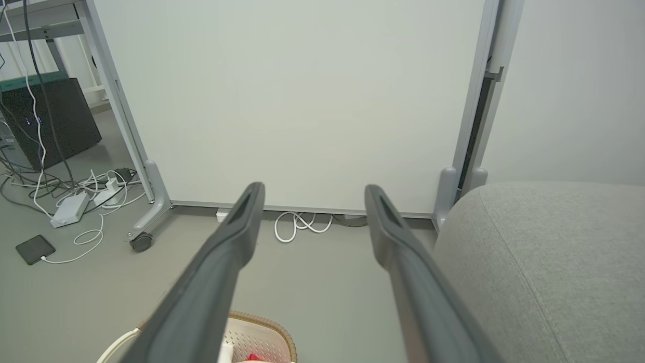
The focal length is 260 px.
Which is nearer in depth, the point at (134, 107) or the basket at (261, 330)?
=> basket at (261, 330)
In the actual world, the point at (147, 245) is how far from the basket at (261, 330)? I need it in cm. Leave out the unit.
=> 60
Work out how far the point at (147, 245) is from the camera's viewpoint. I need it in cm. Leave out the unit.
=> 82
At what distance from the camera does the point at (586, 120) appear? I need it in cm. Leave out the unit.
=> 59
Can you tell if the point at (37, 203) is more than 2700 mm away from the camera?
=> Nope.
